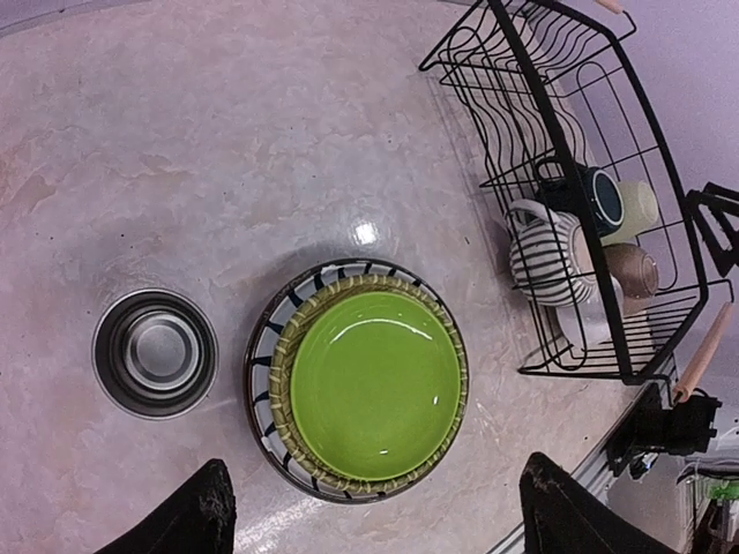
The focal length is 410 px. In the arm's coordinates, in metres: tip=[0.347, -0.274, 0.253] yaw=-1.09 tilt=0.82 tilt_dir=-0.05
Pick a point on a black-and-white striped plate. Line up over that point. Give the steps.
Black-and-white striped plate: pixel (281, 308)
Spot straight below the gripper: (231, 404)
Error right in the picture ≈ 0.033 m
Error up in the picture ≈ 0.075 m
Picture right, in the arm's axes = (cos(yaw), sin(yaw)) = (cos(-1.09), sin(-1.09)) = (0.462, -0.887)
Picture up, in the arm's axes = (-sin(yaw), cos(yaw)) = (0.887, 0.462)
Move = error right × picture right + error up × picture up = 0.033 × (0.462, -0.887) + 0.075 × (0.887, 0.462) = (0.082, 0.005) m
Target = tip + move = (0.347, -0.274) + (0.082, 0.005) = (0.429, -0.269) m
Distance to move = √(0.082² + 0.005²) = 0.082 m
Lined up before the move (within 0.02 m)? 0.082 ≥ 0.02, so no
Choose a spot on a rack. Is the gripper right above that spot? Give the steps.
Rack: pixel (545, 100)
Spot straight below the gripper: (231, 404)
Error right in the picture ≈ 0.218 m
Error up in the picture ≈ 0.244 m
Picture right, in the arm's axes = (cos(yaw), sin(yaw)) = (cos(-1.09), sin(-1.09)) = (0.462, -0.887)
Picture up, in the arm's axes = (-sin(yaw), cos(yaw)) = (0.887, 0.462)
Move = error right × picture right + error up × picture up = 0.218 × (0.462, -0.887) + 0.244 × (0.887, 0.462) = (0.317, -0.081) m
Target = tip + move = (0.347, -0.274) + (0.317, -0.081) = (0.664, -0.355) m
Distance to move = √(0.317² + (-0.081)²) = 0.327 m
Lined up (within 0.02 m)? 0.327 ≥ 0.02, so no
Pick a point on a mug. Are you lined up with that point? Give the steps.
Mug: pixel (550, 256)
Spot straight below the gripper: (231, 404)
Error right in the picture ≈ 0.275 m
Error up in the picture ≈ 0.127 m
Picture right, in the arm's axes = (cos(yaw), sin(yaw)) = (cos(-1.09), sin(-1.09)) = (0.462, -0.887)
Picture up, in the arm's axes = (-sin(yaw), cos(yaw)) = (0.887, 0.462)
Move = error right × picture right + error up × picture up = 0.275 × (0.462, -0.887) + 0.127 × (0.887, 0.462) = (0.240, -0.185) m
Target = tip + move = (0.347, -0.274) + (0.240, -0.185) = (0.587, -0.459) m
Distance to move = √(0.240² + (-0.185)²) = 0.303 m
Lined up (within 0.02 m)? 0.303 ≥ 0.02, so no
